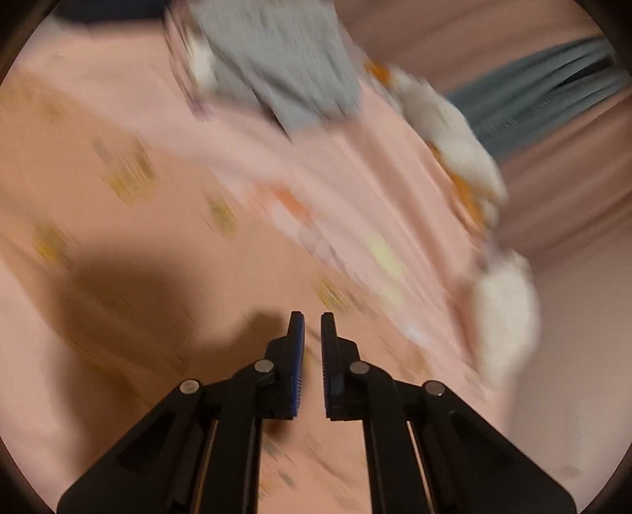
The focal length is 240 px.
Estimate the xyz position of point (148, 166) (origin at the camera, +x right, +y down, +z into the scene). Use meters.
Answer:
(-0.112, -0.062, 0.125)

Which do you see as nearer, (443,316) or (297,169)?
(297,169)

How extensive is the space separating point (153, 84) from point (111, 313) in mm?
201

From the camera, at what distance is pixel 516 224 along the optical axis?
1003 millimetres

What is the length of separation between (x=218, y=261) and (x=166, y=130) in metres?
0.11

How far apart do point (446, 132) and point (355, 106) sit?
0.36 meters

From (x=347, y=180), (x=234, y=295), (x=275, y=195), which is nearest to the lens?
(x=234, y=295)

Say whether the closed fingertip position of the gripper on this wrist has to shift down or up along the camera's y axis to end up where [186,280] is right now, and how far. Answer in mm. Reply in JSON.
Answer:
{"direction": "up", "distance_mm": 22}

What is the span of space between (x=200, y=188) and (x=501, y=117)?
1.24 m

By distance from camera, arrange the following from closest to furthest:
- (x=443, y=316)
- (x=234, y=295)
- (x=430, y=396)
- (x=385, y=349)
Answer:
(x=430, y=396)
(x=234, y=295)
(x=385, y=349)
(x=443, y=316)

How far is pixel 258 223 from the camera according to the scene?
0.587 feet

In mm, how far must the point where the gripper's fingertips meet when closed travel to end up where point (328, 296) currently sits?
72

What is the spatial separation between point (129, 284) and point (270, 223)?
115 millimetres

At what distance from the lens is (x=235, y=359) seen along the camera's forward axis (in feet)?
0.42

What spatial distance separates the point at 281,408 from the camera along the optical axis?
6.7 centimetres

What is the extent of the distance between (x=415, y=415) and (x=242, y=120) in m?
0.26

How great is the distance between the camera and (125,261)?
100mm

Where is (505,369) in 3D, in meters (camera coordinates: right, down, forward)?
(0.437, 0.257, 0.390)

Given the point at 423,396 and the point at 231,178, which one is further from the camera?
the point at 231,178

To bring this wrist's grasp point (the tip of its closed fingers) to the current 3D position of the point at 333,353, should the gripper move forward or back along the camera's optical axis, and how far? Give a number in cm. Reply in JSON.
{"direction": "back", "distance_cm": 3.8}

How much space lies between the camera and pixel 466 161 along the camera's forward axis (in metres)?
0.48

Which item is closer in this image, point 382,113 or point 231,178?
point 231,178

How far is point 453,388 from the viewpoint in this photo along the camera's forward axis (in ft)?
1.06

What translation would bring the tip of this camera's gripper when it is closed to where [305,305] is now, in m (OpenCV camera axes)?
(-0.008, 0.001, 0.050)

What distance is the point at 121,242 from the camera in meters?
0.10

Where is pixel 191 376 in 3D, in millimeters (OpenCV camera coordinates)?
(-67, 63, 106)

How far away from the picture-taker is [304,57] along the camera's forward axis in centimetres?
23.8
